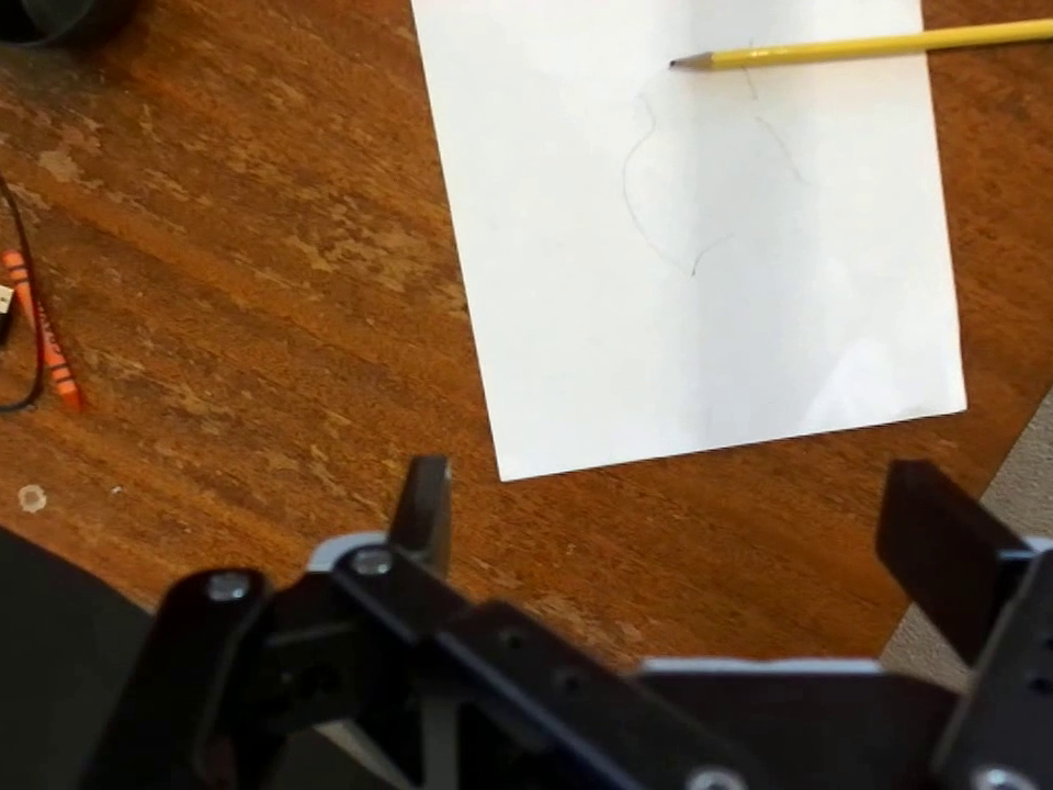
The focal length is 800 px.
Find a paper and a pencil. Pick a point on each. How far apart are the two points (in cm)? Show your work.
Paper: pixel (702, 247), depth ≈ 36.9 cm
Pencil: pixel (883, 45), depth ≈ 34.8 cm
Offset across the image ≈ 11.1 cm
Depth offset = 36.9 − 34.8 = 2.1 cm
Straight-line distance = √(offset across the image² + depth offset²) = √(11.1² + 2.1²) = 11.3 cm
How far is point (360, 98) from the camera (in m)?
0.38
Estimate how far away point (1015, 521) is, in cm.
114.6
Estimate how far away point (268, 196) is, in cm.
38.6
